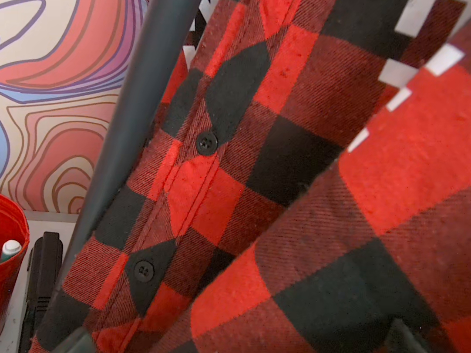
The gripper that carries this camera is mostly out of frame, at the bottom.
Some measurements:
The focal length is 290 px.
Would the tool's pointing direction hit within 4.1 cm of the red shirt @ [398, 193]?
no
Would the hand remain short of the red shirt @ [398, 193] following a 3 cm forward move along its axis?
no
